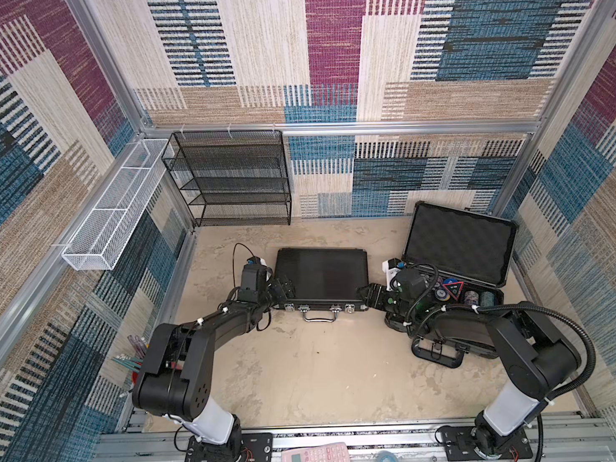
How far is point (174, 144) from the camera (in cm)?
94.8
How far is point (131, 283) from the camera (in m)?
0.903
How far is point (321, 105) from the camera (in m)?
0.919
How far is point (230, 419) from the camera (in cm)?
65.0
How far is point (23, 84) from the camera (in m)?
0.590
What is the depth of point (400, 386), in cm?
83.9
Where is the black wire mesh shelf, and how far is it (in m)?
(226, 177), 1.118 m
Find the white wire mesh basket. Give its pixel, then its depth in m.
(99, 240), 0.719 m
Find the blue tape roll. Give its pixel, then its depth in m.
(392, 456), 0.727 m
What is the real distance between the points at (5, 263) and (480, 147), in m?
1.222
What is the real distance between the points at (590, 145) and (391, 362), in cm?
75.5
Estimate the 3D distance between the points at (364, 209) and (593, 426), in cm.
91.7
